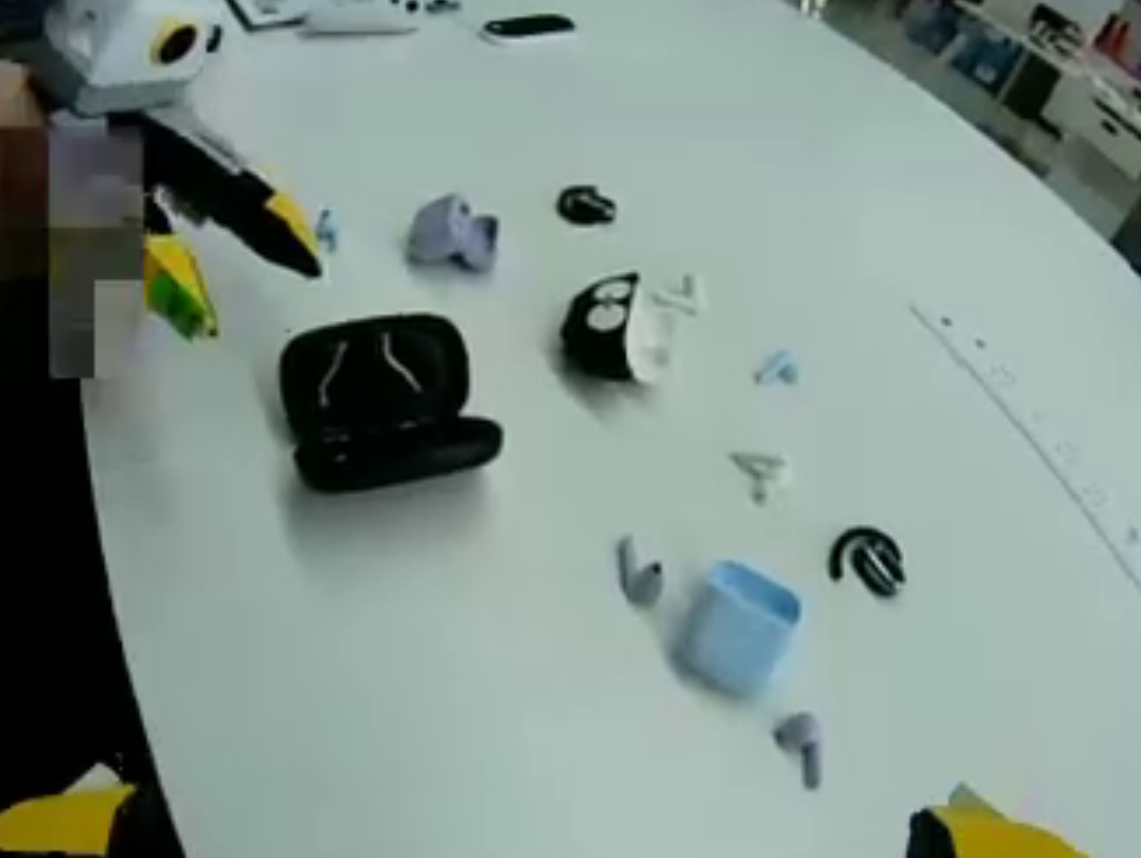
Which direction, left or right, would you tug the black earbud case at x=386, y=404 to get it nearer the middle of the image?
right

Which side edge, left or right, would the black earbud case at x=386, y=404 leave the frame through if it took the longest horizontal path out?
right

